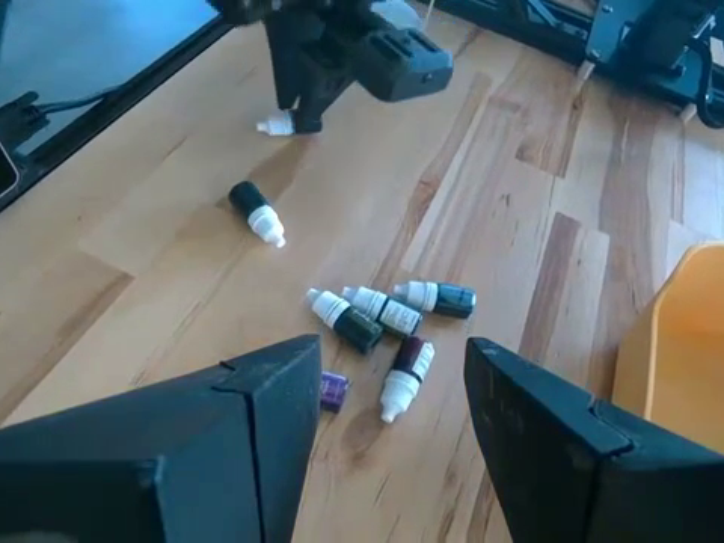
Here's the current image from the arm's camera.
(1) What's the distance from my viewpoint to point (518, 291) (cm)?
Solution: Approx. 32.6 centimetres.
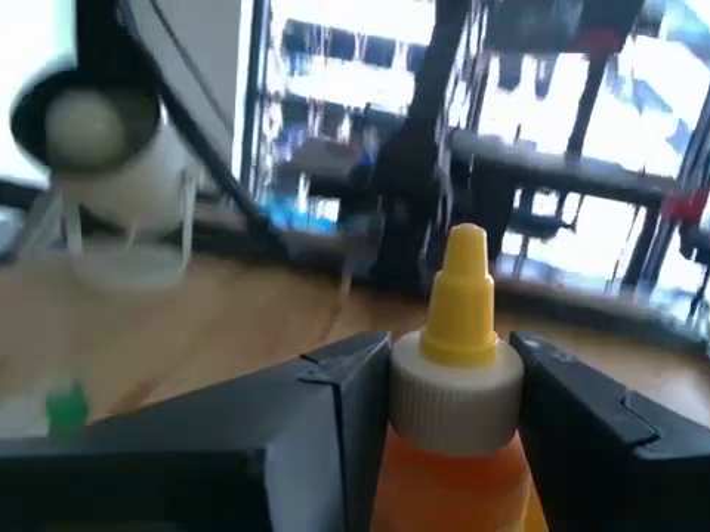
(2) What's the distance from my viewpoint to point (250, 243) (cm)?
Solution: Approx. 59.3 centimetres.
